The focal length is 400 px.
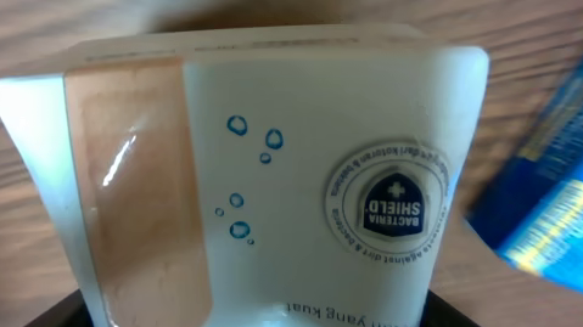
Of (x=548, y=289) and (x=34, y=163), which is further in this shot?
(x=548, y=289)

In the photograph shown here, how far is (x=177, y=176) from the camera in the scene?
0.067m

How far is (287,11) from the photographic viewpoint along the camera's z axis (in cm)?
12.7

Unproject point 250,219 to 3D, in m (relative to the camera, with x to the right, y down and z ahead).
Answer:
(-0.008, 0.010, 0.072)

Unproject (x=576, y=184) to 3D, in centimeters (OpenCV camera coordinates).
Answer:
(8.7, 0.6, 13.1)

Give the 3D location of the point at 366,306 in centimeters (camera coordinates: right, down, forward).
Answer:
(1.4, 2.7, 7.7)

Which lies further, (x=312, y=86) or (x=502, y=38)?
(x=502, y=38)

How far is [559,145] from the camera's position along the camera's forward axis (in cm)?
13.9

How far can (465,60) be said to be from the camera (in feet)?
0.197

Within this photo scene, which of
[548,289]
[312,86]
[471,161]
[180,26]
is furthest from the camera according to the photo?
[548,289]

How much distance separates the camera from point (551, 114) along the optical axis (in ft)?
0.480

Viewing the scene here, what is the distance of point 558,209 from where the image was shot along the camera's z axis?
0.134 meters

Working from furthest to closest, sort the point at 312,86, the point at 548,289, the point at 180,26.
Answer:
1. the point at 548,289
2. the point at 180,26
3. the point at 312,86

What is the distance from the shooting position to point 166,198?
0.069 metres

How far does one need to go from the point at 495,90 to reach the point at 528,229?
0.159 feet

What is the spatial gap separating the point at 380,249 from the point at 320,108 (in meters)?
0.028

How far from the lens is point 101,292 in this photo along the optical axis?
0.247 ft

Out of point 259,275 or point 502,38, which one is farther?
point 502,38

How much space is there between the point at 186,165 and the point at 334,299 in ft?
0.124

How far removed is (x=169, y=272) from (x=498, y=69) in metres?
0.129

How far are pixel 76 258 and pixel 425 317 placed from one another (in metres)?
0.066

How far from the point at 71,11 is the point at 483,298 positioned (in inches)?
8.03

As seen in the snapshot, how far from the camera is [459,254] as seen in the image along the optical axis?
17.7cm
